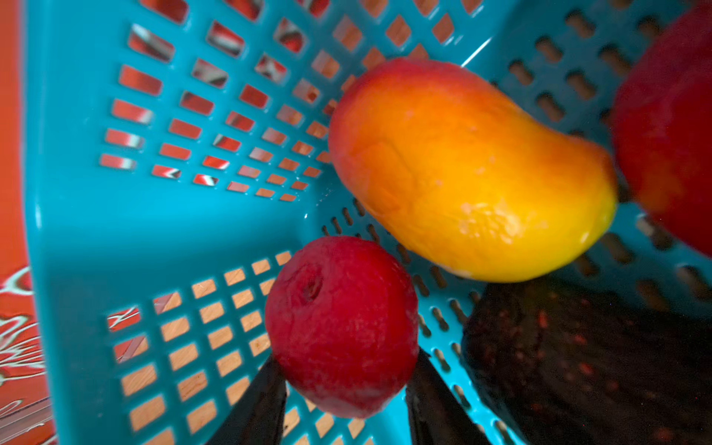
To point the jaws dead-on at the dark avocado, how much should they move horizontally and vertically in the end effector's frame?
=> right by 2.1in and up by 1.4in
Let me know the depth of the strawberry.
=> 3.0in
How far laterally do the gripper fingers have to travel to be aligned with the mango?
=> right by 1.1in
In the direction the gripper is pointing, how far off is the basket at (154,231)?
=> 1.2in
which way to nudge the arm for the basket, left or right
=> left
